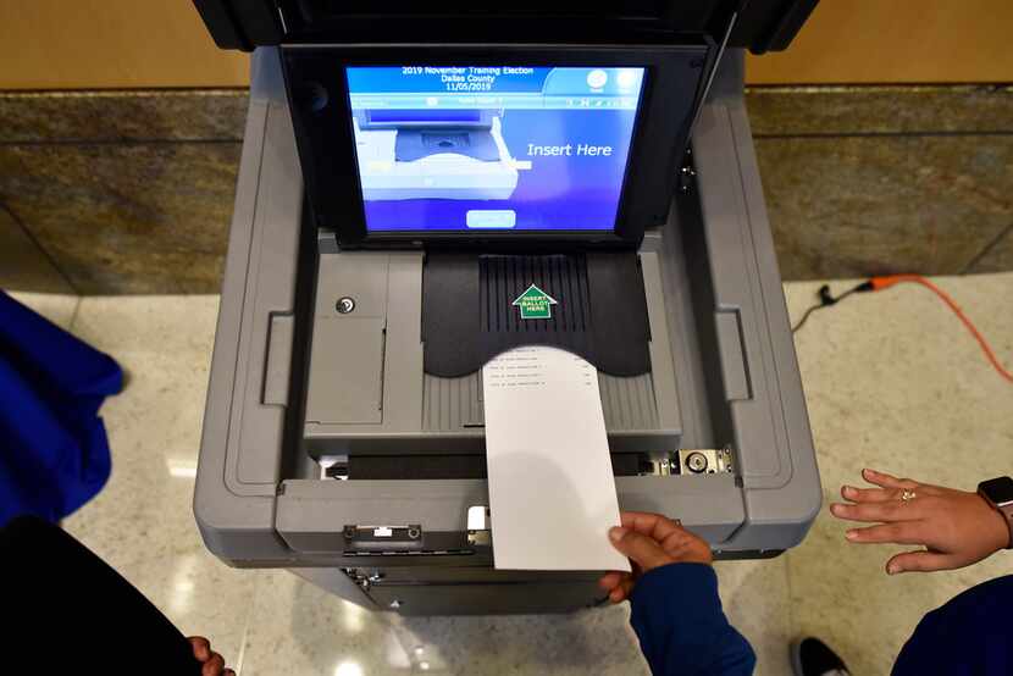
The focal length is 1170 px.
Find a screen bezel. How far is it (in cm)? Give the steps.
Location: (341, 158)
Edge pixels: (297, 139), (685, 132)
Span in pixels = sqrt((685 - 297)**2 + (139 - 132)**2) = 388 px
Actual span ~ 34.6 cm
Distance from the camera = focal length * actual span / span in pixels = 1170 * 34.6 / 388 = 104.3 cm
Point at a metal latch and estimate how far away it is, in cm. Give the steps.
Location: (383, 537)
Edge pixels: (344, 537), (421, 538)
Span in pixels = sqrt((421 - 344)**2 + (538 - 537)**2) = 77 px
Actual span ~ 6.9 cm
Distance from the camera = focal length * actual span / span in pixels = 1170 * 6.9 / 77 = 104.8 cm
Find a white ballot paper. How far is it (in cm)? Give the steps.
Location: (548, 464)
Edge pixels: (531, 347), (563, 569)
Span in pixels = sqrt((563 - 531)**2 + (569 - 347)**2) = 224 px
Actual span ~ 20.6 cm
Distance from the camera = focal length * actual span / span in pixels = 1170 * 20.6 / 224 = 107.6 cm
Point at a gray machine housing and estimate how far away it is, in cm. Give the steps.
Location: (424, 414)
Edge pixels: (209, 414), (795, 365)
Span in pixels = sqrt((795 - 209)**2 + (414 - 365)**2) = 588 px
Actual span ~ 56.4 cm
Distance from the camera = focal length * actual span / span in pixels = 1170 * 56.4 / 588 = 112.2 cm
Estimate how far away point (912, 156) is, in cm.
159.4
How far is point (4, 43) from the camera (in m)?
1.364
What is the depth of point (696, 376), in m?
1.172
